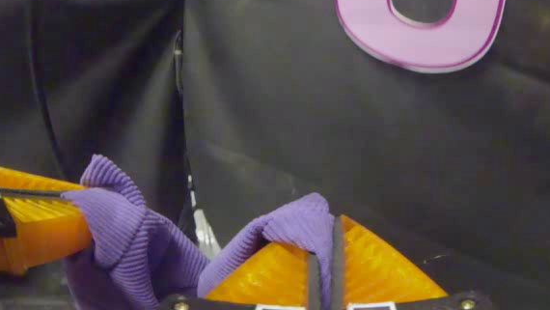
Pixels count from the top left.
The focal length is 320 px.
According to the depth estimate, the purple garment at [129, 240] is 145 millimeters from the camera.
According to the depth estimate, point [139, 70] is 640 millimeters from the camera.
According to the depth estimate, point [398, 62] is 390 millimeters from the camera.
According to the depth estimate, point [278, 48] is 518 millimeters from the camera.
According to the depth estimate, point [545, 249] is 335 millimeters from the camera.
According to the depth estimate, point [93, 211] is 145 millimeters from the camera.
